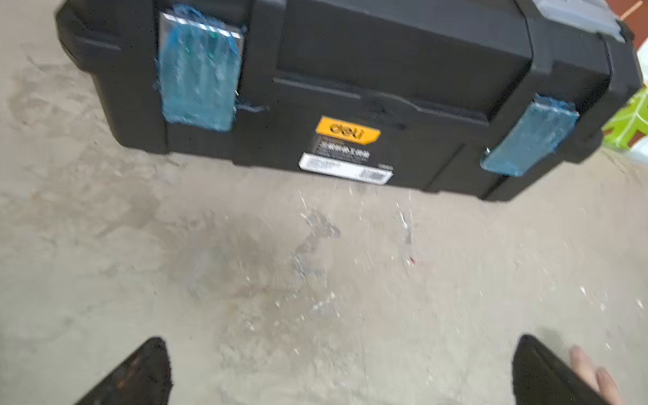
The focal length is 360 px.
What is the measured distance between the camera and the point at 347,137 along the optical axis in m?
0.29

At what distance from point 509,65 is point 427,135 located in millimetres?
74

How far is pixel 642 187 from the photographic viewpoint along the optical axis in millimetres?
485

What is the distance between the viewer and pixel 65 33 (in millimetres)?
210

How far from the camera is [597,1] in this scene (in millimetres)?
278

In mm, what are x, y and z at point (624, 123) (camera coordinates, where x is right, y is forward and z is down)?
(460, 520, -113)

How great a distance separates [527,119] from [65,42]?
12.26 inches

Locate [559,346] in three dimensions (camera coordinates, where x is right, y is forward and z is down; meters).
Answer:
(0.207, 0.326, 0.116)

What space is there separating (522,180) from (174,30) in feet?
1.05

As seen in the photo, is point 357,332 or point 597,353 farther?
point 597,353

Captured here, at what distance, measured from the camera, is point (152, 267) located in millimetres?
273

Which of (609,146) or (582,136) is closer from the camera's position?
(582,136)

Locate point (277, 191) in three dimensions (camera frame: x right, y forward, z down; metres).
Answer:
(-0.040, 0.327, -0.011)

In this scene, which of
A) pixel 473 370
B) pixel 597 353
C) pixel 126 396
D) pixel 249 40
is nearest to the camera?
pixel 126 396

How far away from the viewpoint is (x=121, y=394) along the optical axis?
0.08m

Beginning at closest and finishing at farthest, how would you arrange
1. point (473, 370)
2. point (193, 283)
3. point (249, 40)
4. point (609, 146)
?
point (249, 40)
point (193, 283)
point (473, 370)
point (609, 146)

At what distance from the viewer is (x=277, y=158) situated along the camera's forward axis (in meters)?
0.32

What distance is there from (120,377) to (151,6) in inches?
6.95

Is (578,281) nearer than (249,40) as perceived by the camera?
No

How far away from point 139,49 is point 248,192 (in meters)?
0.14

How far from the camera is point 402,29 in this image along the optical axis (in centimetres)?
20.8

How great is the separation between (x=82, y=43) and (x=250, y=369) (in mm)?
213

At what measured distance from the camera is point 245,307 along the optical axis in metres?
0.28
